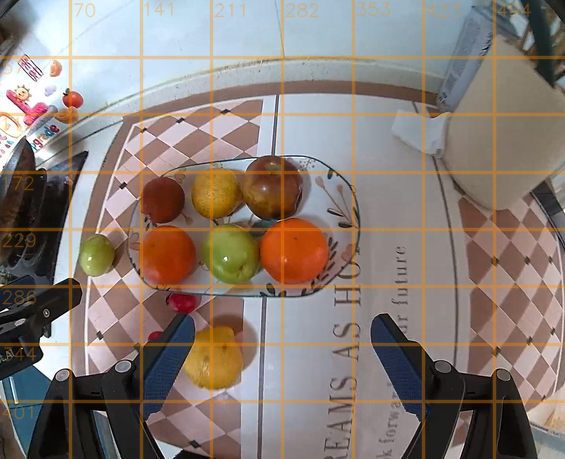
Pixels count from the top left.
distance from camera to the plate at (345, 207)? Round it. 10 inches
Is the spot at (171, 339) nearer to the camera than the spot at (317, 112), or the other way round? the spot at (171, 339)
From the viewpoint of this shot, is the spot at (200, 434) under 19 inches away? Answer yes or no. yes
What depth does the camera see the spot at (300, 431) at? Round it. 8 inches
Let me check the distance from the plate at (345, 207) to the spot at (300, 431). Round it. 10 inches
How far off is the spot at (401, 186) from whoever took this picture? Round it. 11 inches
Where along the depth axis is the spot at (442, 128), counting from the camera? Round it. 10 inches
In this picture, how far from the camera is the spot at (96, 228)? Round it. 12 inches
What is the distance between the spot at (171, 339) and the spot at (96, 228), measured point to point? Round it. 14 inches
